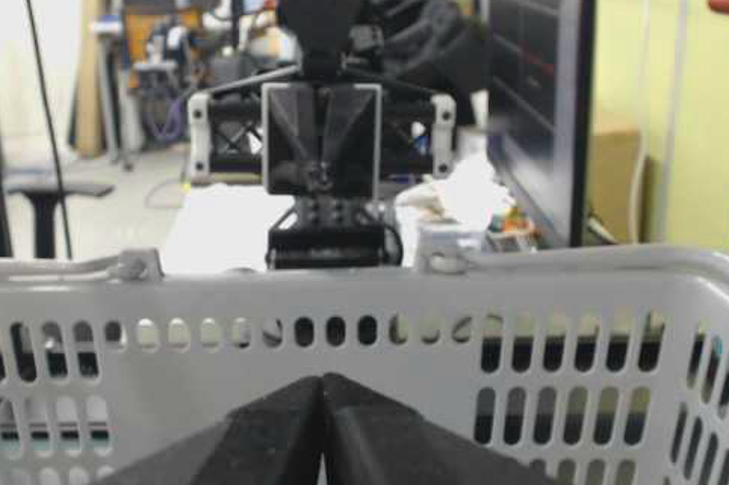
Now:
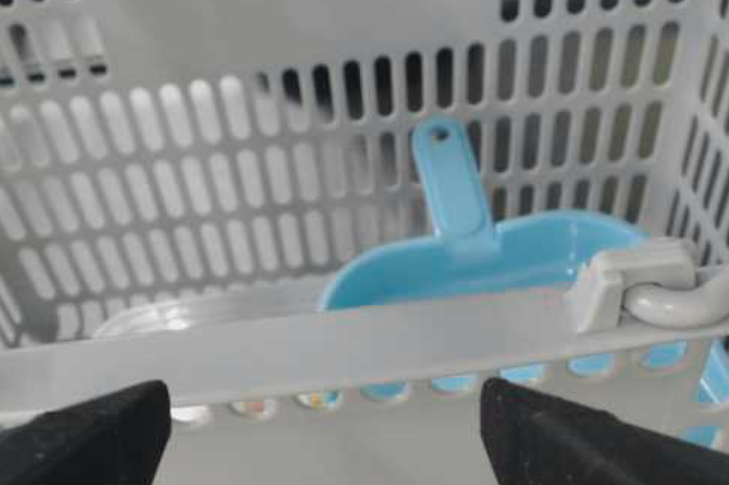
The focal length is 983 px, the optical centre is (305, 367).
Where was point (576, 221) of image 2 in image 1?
out of view
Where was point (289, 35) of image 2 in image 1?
hidden
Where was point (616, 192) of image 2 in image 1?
out of view
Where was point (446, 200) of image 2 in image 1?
out of view
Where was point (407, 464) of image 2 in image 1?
out of view
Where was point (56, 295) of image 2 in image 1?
out of view
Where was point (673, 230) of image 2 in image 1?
out of view
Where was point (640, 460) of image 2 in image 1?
on the gripper
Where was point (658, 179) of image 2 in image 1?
out of view
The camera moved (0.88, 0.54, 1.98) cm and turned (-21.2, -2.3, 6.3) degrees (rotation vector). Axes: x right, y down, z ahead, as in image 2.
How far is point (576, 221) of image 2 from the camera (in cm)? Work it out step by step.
In image 1: out of view, so can't triangulate
Estimated depth ≈ 38.2 cm
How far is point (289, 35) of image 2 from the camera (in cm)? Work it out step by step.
In image 1: hidden, so can't triangulate
Estimated depth ≈ 44.1 cm
